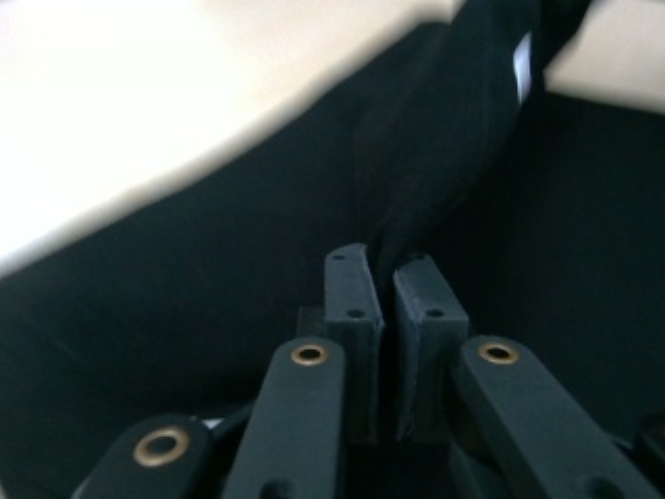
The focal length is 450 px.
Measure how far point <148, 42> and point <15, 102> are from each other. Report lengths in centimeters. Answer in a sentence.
I'd say 11.0 centimetres.
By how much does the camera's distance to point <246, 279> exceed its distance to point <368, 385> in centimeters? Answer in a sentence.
My estimate is 11.5 centimetres.
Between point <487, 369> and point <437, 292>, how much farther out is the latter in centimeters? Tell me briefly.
Just about 2.1 centimetres.
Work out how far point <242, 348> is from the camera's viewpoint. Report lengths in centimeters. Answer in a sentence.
The depth is 17.8 centimetres.
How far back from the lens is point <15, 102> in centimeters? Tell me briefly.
About 29.6 centimetres from the camera.
